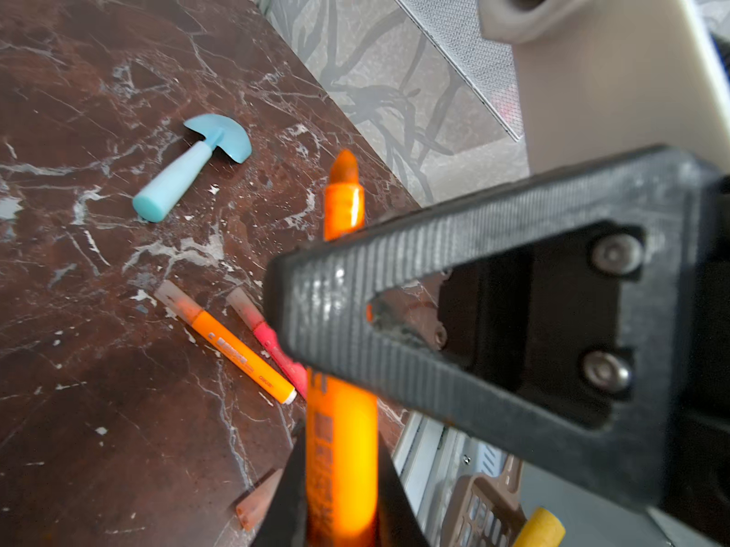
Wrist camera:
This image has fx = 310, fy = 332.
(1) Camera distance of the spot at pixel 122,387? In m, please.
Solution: 0.189
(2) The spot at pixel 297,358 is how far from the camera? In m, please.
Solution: 0.049
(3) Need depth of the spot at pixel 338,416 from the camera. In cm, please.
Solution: 6.2
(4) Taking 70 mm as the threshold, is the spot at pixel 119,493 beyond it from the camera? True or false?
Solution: True
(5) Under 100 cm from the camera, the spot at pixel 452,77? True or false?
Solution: True
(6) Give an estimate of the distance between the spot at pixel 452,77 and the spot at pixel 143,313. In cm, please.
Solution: 63.8
